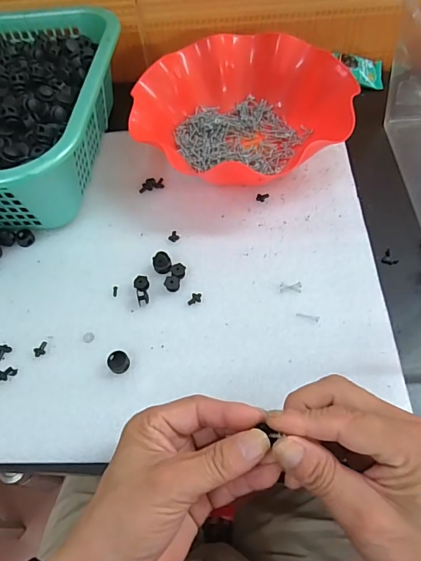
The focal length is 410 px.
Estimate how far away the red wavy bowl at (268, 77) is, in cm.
45.1
